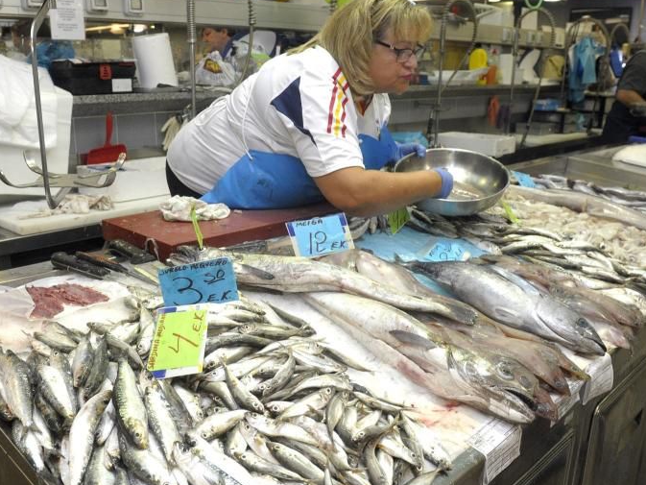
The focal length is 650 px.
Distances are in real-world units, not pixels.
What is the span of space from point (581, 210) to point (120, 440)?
2.67 meters

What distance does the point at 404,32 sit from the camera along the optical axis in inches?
94.4

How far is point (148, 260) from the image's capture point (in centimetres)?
218

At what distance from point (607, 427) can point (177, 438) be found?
1502 mm

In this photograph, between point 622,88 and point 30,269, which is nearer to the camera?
point 30,269

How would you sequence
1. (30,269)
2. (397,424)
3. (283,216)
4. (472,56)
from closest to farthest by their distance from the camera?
(397,424) → (30,269) → (283,216) → (472,56)

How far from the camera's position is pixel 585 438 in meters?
1.96

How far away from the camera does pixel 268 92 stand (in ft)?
8.00

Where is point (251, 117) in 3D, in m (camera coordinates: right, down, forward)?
(-0.29, -0.50, 2.60)

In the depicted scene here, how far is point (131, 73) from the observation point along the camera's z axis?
4.06 m

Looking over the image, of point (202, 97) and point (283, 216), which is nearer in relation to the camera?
point (283, 216)

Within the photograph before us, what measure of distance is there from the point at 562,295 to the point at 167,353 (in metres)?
1.22

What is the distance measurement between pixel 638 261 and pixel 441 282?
93cm

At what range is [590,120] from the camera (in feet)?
28.1

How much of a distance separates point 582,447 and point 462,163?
1.57m

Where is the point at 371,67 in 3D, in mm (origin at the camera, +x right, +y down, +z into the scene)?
(181, -655, 2466)

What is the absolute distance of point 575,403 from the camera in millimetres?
1640

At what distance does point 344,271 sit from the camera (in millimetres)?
1881

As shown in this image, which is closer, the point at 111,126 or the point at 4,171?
the point at 4,171

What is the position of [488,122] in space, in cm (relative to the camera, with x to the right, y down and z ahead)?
(205, -149, 825)

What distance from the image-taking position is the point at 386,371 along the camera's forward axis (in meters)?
1.60

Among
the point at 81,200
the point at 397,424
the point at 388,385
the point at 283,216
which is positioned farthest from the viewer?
the point at 81,200

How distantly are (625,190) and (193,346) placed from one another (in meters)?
3.11
